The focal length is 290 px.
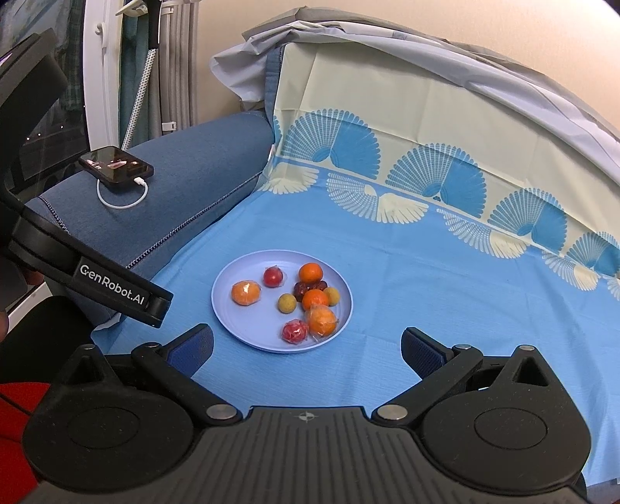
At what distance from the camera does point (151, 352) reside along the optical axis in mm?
81

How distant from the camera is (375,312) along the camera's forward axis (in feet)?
1.379

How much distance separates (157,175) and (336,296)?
0.338m

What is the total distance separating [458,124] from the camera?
59.5 centimetres

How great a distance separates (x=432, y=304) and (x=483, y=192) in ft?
1.324

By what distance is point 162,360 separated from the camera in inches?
3.04

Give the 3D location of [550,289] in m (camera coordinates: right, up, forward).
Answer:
(0.551, -0.067, 0.488)

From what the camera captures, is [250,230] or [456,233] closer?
[250,230]

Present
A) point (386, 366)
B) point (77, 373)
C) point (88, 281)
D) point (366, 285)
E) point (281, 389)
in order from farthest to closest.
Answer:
point (366, 285), point (386, 366), point (281, 389), point (88, 281), point (77, 373)

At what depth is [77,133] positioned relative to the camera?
1507 mm

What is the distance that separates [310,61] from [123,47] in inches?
26.78

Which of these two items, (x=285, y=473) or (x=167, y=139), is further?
(x=167, y=139)

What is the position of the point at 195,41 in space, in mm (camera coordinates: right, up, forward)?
(-443, 850, 823)

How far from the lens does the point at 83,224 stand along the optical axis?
0.289 m

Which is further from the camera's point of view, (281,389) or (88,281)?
(281,389)

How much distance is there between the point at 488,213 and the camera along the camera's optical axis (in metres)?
0.656

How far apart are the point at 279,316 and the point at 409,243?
32.7cm

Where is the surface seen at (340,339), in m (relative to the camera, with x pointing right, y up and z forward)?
(0.041, -0.104, 0.372)

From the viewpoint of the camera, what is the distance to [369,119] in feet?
2.171

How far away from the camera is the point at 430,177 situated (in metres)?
0.674

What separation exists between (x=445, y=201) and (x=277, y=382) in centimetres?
61.5

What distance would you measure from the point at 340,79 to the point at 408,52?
193 mm

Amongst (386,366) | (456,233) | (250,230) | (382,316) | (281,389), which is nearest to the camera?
(281,389)
